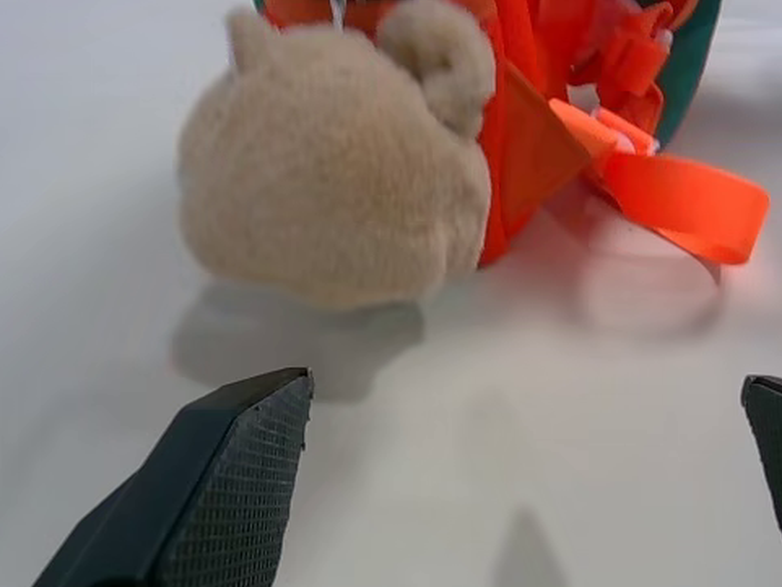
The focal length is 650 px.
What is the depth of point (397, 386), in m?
0.209
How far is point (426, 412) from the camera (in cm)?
20.3
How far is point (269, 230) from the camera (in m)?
0.151
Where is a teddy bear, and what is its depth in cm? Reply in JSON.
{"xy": [334, 168], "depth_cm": 14.4}
